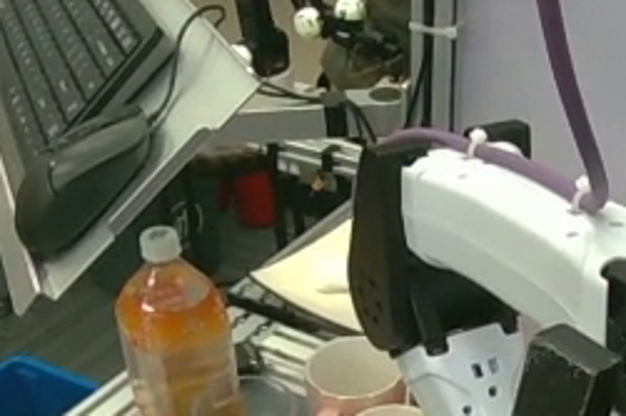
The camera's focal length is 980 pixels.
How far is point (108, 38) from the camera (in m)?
0.64
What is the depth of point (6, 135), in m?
0.68
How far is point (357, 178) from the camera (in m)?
0.52
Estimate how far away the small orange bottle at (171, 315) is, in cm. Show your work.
Actual size ≈ 15.7 cm
Endpoints: (153, 230), (191, 408)
Size in pixels = sqrt((191 - 153)^2 + (408 - 230)^2) = 182 px
Distance from the camera = focal length * actual size / size in pixels = 980 * 15.7 / 182 = 84.5 cm
